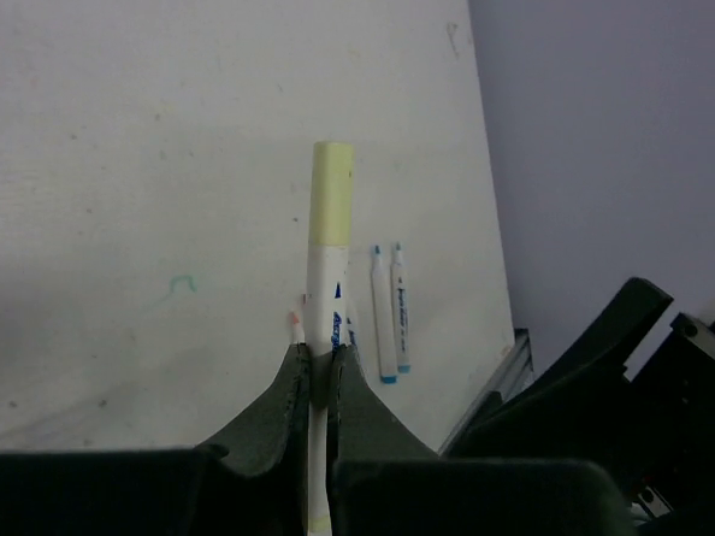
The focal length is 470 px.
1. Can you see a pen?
Yes.
